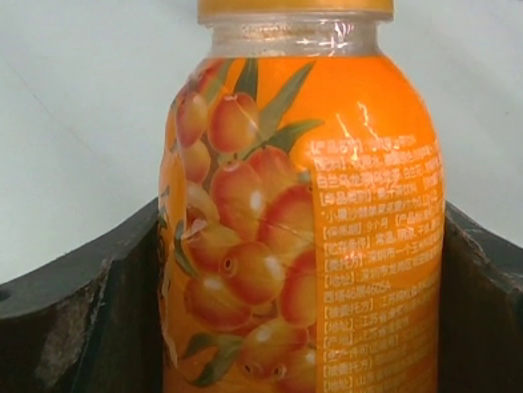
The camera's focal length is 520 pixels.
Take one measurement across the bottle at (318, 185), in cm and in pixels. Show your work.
Real size ≈ 5.8 cm
Edge pixels: (160, 185), (443, 185)
Size in pixels = 443 - 160 = 283 px
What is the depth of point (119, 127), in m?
0.49
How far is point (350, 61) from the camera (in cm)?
10.2
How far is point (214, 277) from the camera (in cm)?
8.4
